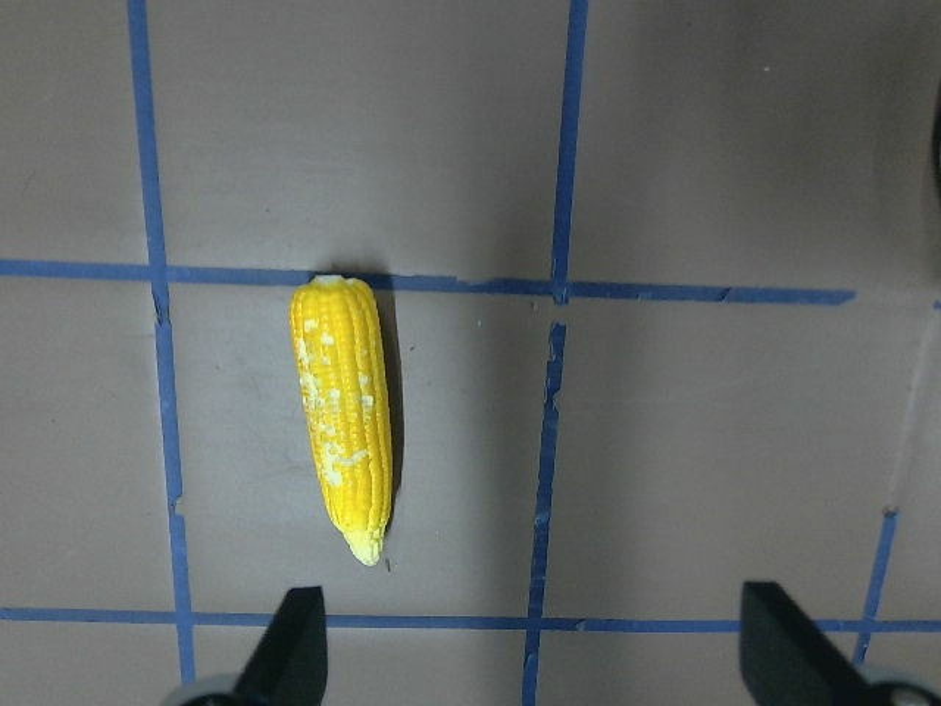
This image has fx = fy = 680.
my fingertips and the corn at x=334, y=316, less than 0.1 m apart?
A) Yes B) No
B
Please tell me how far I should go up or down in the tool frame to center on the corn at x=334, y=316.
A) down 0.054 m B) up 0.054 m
B
